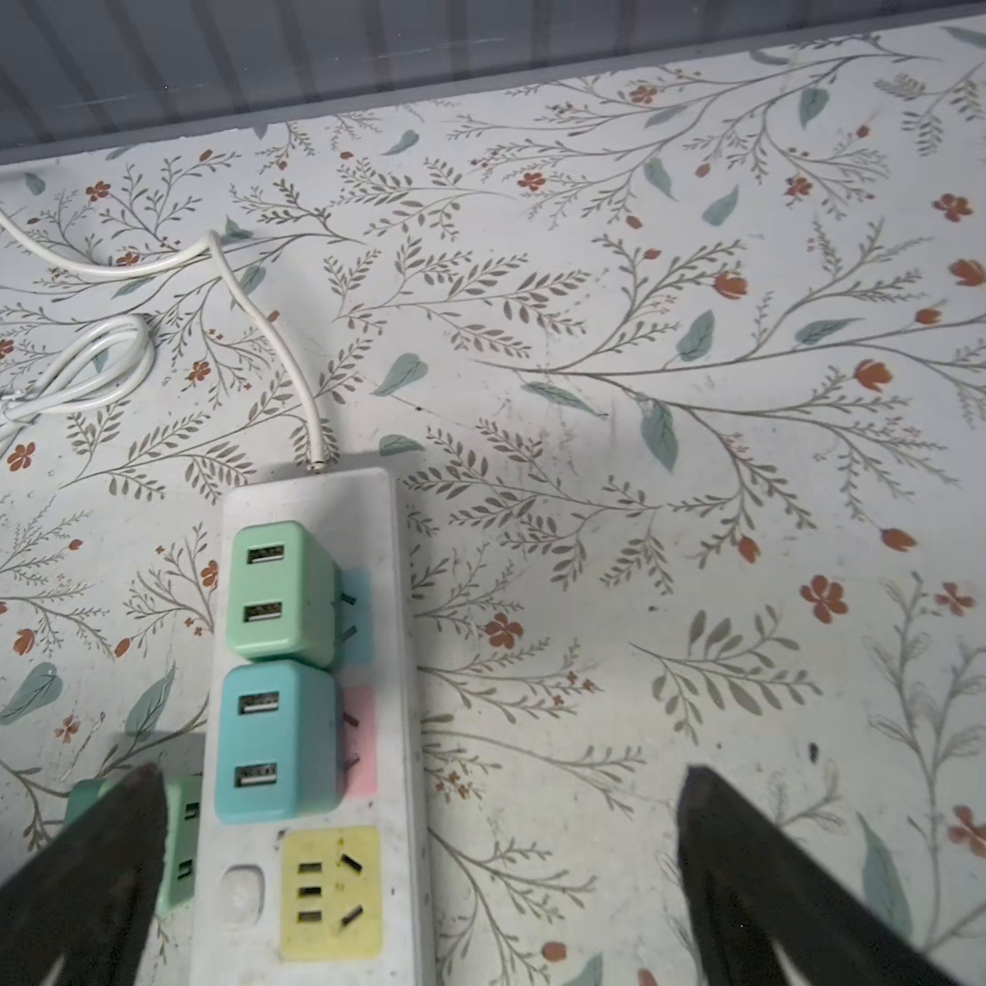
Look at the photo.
### Poking the teal plug @ (274, 742) so it moves away from the image's vertical centre line: left or right side?
A. right
B. left
A

### Which direction, left or right, would a camera pan that heads toward the teal plug @ (274, 742)?
A. right
B. left
B

### If pixel rows were numbered from the bottom of the photo upward, which of the teal plug @ (274, 742) or the green plug @ (274, 594) would sit on a lower-numbered row?
A. the green plug
B. the teal plug
B

